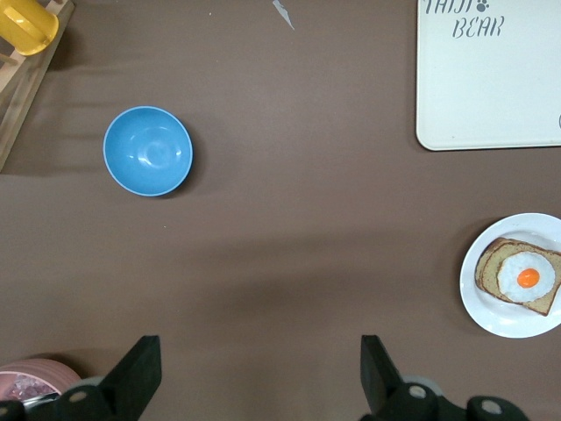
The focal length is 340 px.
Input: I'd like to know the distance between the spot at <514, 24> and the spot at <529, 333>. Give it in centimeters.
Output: Roughly 52.1 centimeters
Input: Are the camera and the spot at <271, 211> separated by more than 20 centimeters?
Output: Yes
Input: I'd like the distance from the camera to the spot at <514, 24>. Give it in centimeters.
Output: Roughly 54.4 centimeters
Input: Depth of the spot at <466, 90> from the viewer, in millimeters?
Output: Roughly 558 millimeters
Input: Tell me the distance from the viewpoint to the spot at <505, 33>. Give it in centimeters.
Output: Roughly 54.6 centimeters
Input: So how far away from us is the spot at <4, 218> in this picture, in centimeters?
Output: Roughly 57.4 centimeters
